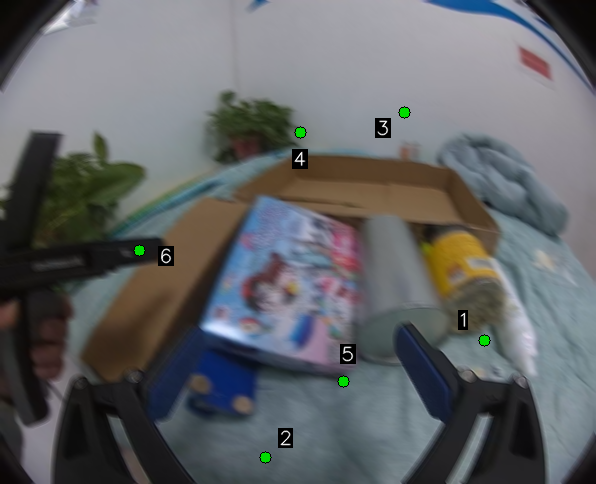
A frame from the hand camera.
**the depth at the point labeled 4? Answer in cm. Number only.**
95.1

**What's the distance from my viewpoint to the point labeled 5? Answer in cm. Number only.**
14.8

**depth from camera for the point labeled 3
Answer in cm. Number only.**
75.8

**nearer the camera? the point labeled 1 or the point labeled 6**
point labeled 6

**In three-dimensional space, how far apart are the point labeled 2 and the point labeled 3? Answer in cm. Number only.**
112.2

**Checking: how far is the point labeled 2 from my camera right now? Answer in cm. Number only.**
10.5

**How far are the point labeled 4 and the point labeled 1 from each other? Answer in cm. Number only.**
106.0

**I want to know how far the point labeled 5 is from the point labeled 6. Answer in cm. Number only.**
16.6

